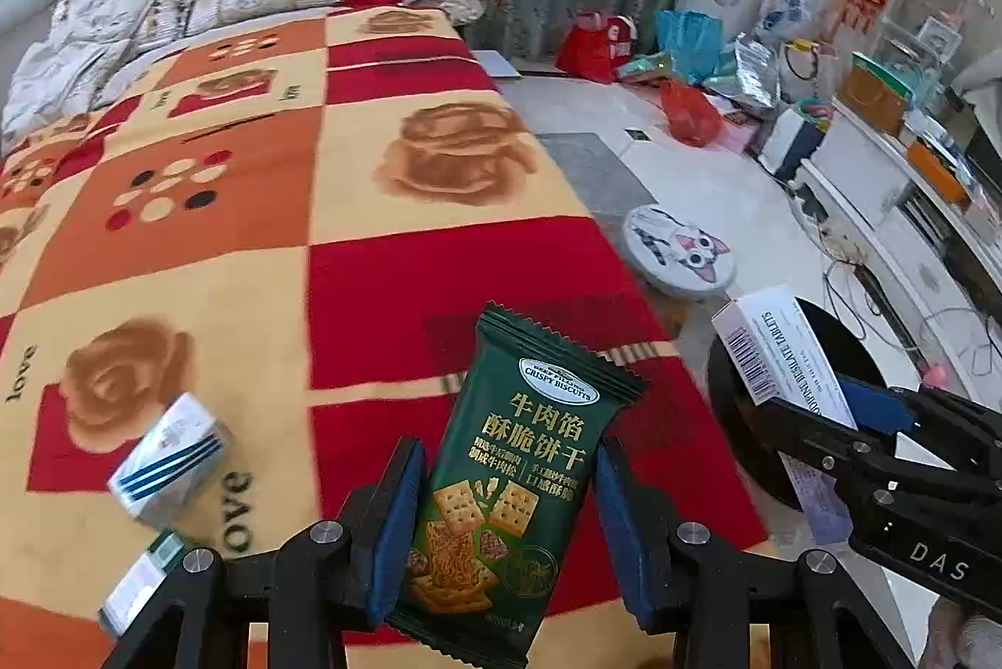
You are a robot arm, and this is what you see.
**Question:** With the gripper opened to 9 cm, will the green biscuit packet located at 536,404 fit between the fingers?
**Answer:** Yes

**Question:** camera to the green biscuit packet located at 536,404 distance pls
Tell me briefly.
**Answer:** Around 10.8 cm.

